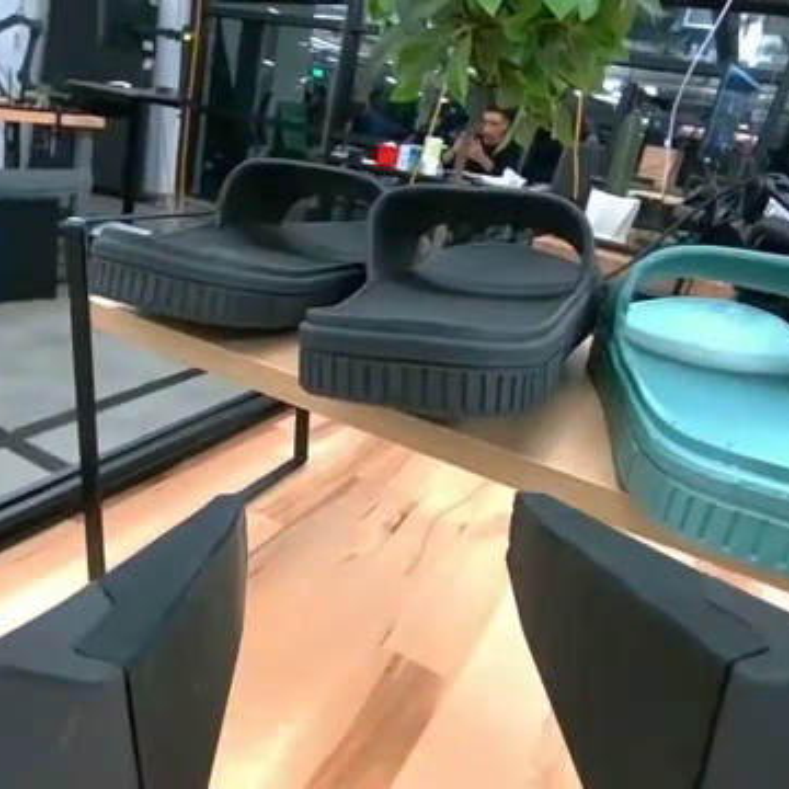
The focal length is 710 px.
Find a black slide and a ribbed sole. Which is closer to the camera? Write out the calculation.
Black slide: pixel (237, 272), depth ~ 26.0 cm
Ribbed sole: pixel (448, 393), depth ~ 21.7 cm
Compare the depths: 21.7 < 26.0
Closer to the camera: ribbed sole
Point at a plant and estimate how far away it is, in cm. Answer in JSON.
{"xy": [516, 53], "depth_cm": 47.9}
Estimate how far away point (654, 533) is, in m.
0.213
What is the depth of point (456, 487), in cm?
53.0
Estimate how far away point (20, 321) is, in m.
3.263
